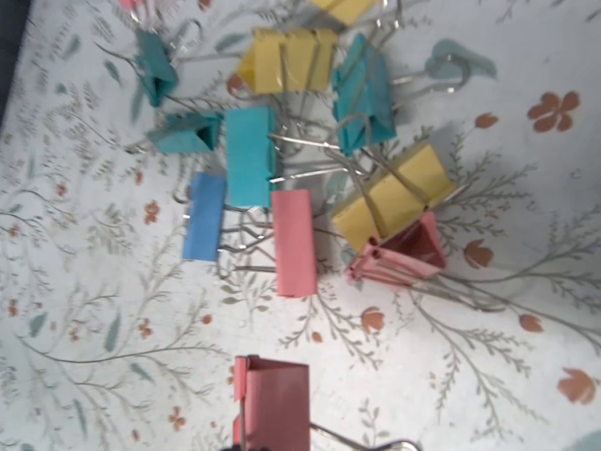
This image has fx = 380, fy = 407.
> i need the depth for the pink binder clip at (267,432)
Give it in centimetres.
9.9
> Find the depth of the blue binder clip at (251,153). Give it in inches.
8.4
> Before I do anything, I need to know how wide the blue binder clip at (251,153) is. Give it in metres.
0.029
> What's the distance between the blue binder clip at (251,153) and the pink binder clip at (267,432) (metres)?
0.147
